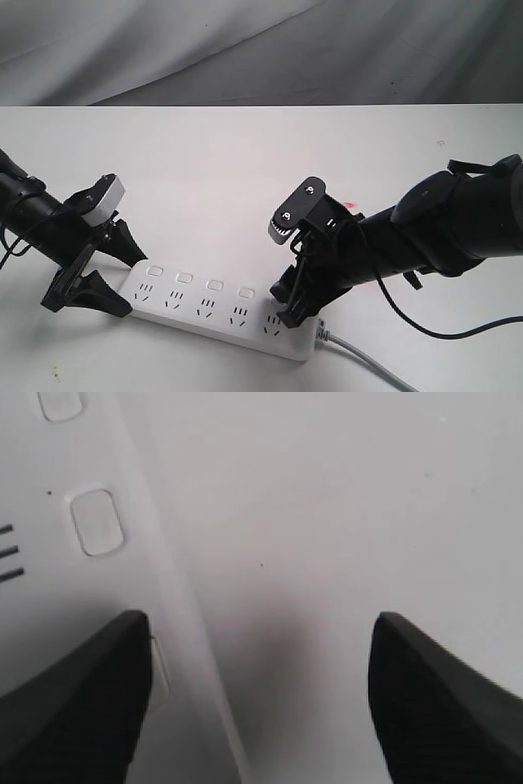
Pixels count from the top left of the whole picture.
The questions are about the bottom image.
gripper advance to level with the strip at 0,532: 3.0 centimeters
